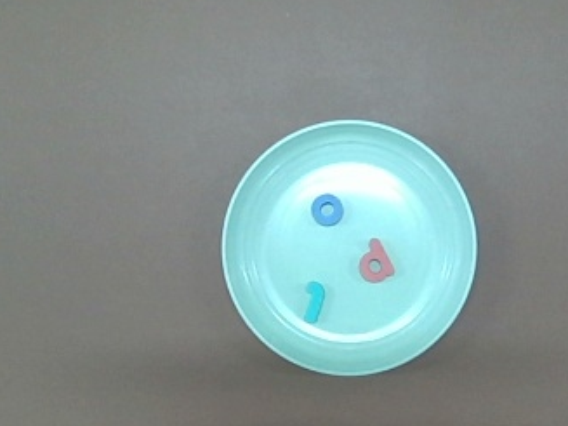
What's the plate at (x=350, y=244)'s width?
Edge to edge, the plate at (x=350, y=244) spans 196 millimeters.
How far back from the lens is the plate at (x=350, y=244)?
The range from the camera to the plate at (x=350, y=244) is 541 millimeters.
